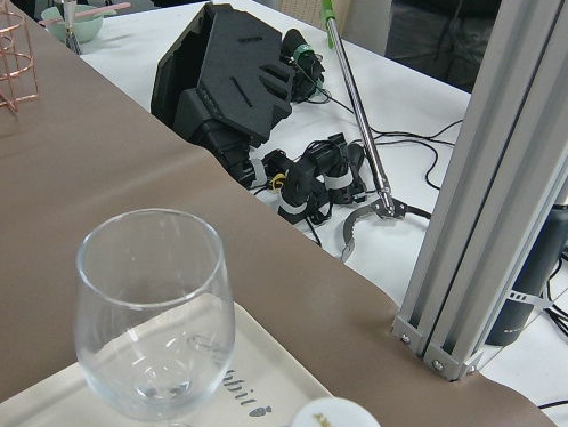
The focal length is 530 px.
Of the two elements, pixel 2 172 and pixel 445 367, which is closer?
pixel 445 367

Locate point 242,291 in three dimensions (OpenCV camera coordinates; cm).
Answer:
(-3.8, 7.2, 48.5)

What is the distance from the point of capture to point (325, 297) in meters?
0.486

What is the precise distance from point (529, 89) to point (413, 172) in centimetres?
57.3

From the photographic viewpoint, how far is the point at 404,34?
4.424 ft

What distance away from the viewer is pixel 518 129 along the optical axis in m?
0.312

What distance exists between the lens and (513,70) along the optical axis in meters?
0.301

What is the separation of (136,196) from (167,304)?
0.393 m

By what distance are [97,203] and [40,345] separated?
0.190 m

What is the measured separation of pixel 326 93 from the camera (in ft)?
3.491

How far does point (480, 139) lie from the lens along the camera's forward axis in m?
0.339

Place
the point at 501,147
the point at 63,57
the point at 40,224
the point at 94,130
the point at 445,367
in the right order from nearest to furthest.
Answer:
the point at 501,147 < the point at 445,367 < the point at 40,224 < the point at 94,130 < the point at 63,57

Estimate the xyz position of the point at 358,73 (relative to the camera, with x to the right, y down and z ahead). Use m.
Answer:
(0.166, -0.311, 1.177)

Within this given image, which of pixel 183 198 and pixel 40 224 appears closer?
pixel 40 224

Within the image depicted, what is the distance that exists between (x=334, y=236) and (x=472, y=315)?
0.337 m

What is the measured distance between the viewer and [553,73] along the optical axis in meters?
0.288

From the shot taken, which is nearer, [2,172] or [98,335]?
[98,335]

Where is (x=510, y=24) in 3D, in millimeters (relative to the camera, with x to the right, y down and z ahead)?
(124, -104, 293)

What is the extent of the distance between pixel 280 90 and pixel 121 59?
483 millimetres

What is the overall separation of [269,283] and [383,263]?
0.763 ft

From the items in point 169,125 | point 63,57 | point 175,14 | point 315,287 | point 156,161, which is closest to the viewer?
point 315,287

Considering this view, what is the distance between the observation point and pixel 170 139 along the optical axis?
684mm

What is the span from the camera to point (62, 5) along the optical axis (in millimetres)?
1068
